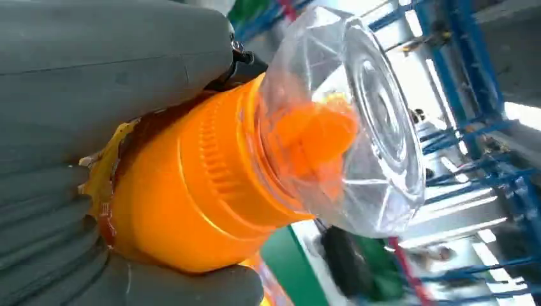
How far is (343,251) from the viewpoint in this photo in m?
0.987

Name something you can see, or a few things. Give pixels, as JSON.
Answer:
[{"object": "held bottle", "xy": [211, 185]}]
